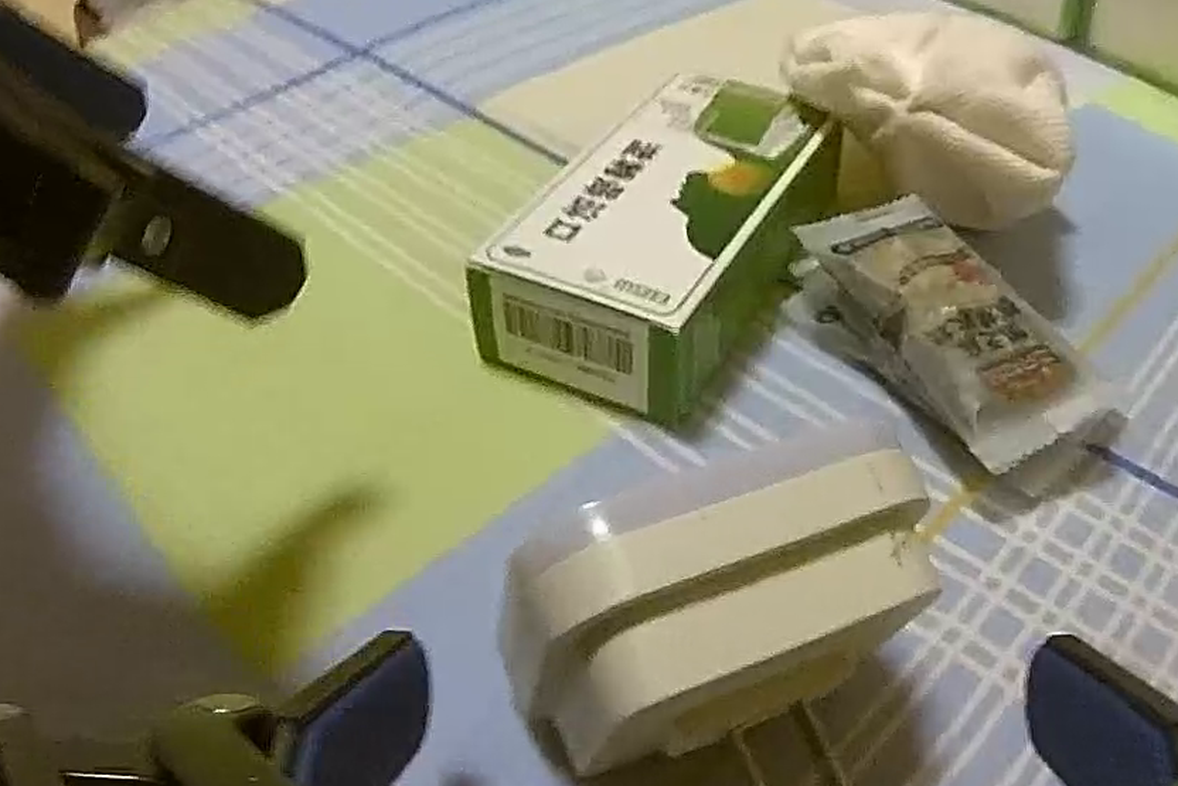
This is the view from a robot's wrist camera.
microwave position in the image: Can't see any microwave.
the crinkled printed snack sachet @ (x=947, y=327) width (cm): 3.8
